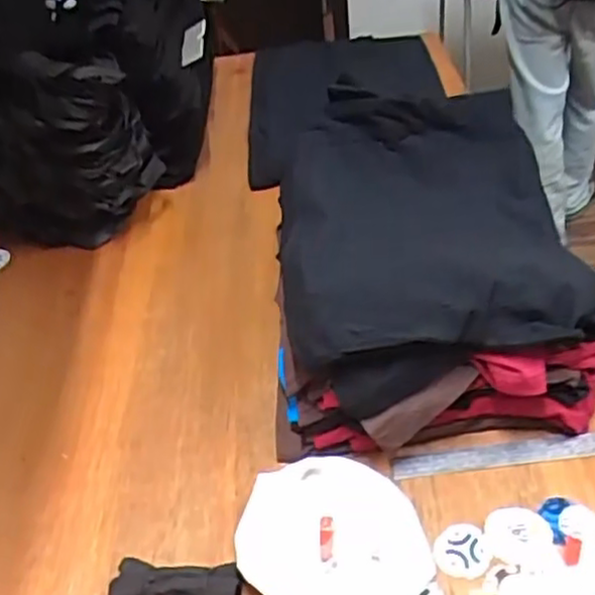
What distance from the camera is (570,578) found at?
0.701 m

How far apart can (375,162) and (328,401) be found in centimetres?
42.4

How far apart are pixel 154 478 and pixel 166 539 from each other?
0.251 ft

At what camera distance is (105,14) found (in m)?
1.049

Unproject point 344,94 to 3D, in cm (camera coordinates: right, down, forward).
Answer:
(6.9, -29.9, 105.8)

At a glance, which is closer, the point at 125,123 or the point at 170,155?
the point at 125,123

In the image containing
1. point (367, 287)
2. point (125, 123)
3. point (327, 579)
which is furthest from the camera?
point (125, 123)

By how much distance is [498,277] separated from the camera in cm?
78.3

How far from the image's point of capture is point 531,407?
81.6 centimetres

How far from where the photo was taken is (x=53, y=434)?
902 mm

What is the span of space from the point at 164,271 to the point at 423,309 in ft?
1.591

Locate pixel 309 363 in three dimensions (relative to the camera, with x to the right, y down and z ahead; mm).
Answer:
(13, 70, 770)

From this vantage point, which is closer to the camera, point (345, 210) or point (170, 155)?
point (345, 210)

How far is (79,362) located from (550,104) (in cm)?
157.1

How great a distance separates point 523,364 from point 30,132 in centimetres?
72.1

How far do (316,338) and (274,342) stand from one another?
216 millimetres

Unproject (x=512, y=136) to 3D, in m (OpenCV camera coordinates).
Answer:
(0.315, -0.235, 1.043)

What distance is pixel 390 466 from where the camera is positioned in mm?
808

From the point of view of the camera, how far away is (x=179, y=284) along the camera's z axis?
1.078 m

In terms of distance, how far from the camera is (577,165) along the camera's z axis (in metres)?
2.251

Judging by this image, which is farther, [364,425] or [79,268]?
[79,268]

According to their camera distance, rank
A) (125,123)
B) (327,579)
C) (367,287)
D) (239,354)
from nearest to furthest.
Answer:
1. (327,579)
2. (367,287)
3. (239,354)
4. (125,123)

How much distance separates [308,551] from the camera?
2.424ft
